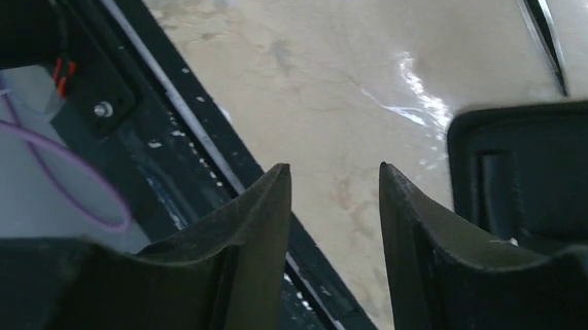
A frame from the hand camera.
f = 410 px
Query: Would you say the black rail located at x=156, y=86 is less than 50 centimetres from the gripper's fingertips?
Result: yes
Query: Checking: how far is the case located at x=556, y=169 from my camera right now (cm)?
Result: 21.4
Query: Could you tell me how far to the left or right the case located at x=556, y=169 is from the fingers (cm)?
Result: right by 11.8
